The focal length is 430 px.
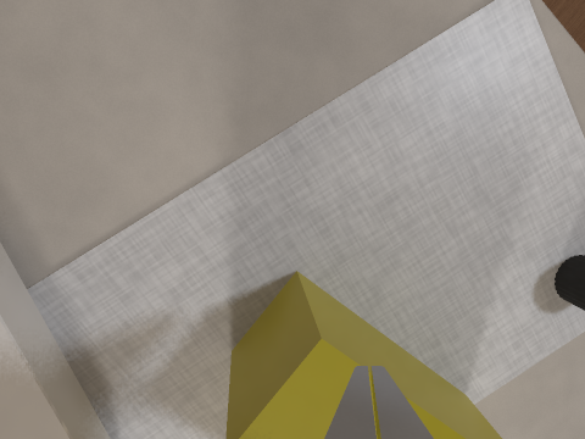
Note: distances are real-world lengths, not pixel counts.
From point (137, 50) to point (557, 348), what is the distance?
11.71 inches

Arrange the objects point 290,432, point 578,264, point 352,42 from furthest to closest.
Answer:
point 578,264, point 352,42, point 290,432

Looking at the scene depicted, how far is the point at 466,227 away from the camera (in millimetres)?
242

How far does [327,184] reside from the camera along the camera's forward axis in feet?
0.751

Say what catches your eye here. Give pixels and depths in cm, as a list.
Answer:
- block (317, 366): 16.1 cm

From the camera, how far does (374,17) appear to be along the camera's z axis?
0.709 feet

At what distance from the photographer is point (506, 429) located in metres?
0.275

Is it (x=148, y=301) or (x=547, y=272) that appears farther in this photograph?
(x=547, y=272)

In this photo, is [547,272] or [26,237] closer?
[26,237]

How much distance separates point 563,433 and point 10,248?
0.353 meters

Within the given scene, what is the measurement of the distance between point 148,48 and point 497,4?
0.586 feet

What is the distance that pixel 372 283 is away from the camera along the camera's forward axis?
0.243m

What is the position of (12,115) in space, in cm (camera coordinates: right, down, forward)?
(-12.9, -4.8, 20.9)

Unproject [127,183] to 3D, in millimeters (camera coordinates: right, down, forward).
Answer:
(-81, -18, 220)

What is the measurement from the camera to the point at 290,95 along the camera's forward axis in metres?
0.220

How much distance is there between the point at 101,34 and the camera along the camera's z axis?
0.676 ft

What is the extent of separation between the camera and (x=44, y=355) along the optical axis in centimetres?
21.7

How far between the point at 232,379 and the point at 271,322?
0.106 ft
